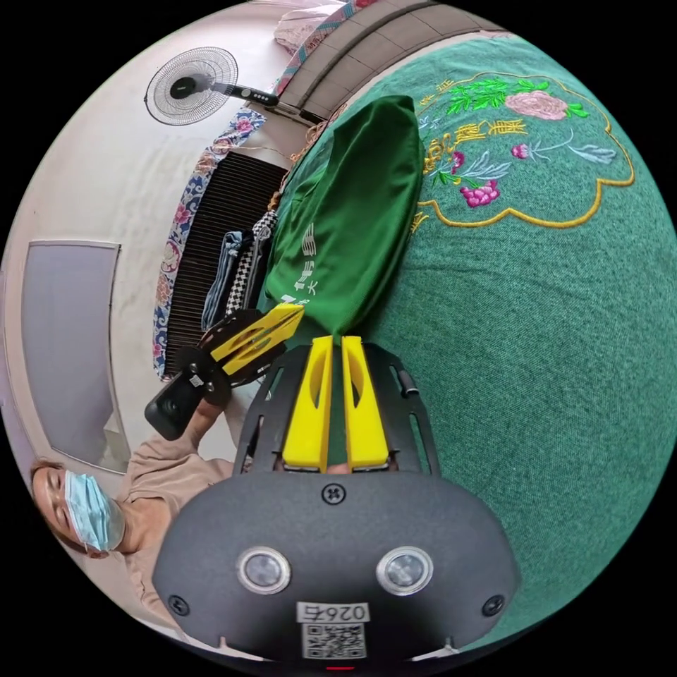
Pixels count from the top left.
farthest of pixel (405,333) and pixel (460,401) ... Pixel (405,333)
camera-to-pixel (494,344) distance ... 120 mm
further back: pixel (511,290) or pixel (342,290) ... Pixel (342,290)
deeper of pixel (279,179) and pixel (386,455) ... Pixel (279,179)
